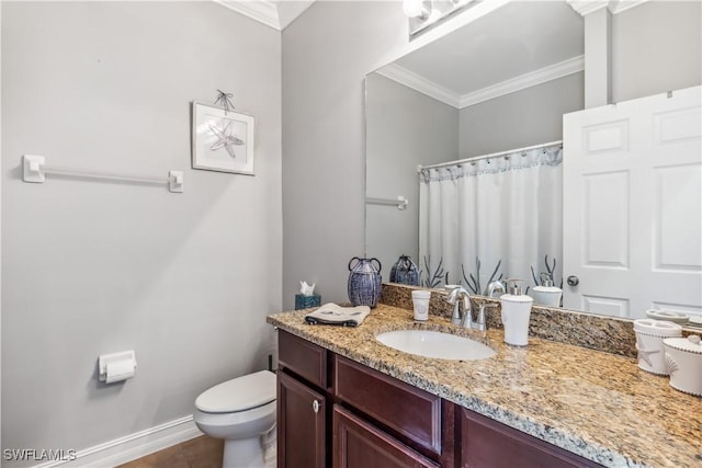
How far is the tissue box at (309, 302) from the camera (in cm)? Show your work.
Endpoints: (294, 301), (321, 301)
Actual size ≈ 16.0 cm
Size in pixels = 321 − 294 = 27 px
Focal length ≈ 340 px
Distance = focal length × actual size ÷ size in pixels = 340 × 16.0 ÷ 27 = 201.5 cm
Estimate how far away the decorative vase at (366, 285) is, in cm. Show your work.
Endpoints: (371, 257), (371, 308)
Actual size ≈ 23.5 cm
Size in pixels = 308 − 257 = 51 px
Distance = focal length × actual size ÷ size in pixels = 340 × 23.5 ÷ 51 = 156.7 cm
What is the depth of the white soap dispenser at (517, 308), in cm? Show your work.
Endpoints: (516, 279), (516, 346)
Actual size ≈ 20.8 cm
Size in pixels = 346 − 279 = 67 px
Distance = focal length × actual size ÷ size in pixels = 340 × 20.8 ÷ 67 = 105.6 cm
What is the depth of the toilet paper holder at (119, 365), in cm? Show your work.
Endpoints: (97, 366), (136, 366)
Actual size ≈ 20.3 cm
Size in pixels = 136 − 97 = 39 px
Distance = focal length × actual size ÷ size in pixels = 340 × 20.3 ÷ 39 = 177.0 cm
